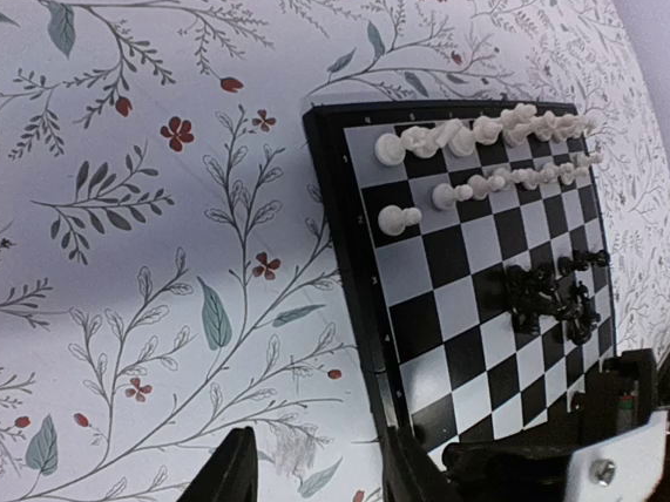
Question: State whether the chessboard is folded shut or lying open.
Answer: lying open

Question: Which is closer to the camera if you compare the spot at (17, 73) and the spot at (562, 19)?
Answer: Comparing the spot at (17, 73) and the spot at (562, 19), the smaller distance from the camera belongs to the spot at (17, 73).

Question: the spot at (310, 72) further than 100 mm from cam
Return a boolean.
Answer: true

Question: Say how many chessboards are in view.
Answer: one

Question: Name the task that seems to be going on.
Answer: handling chess pieces

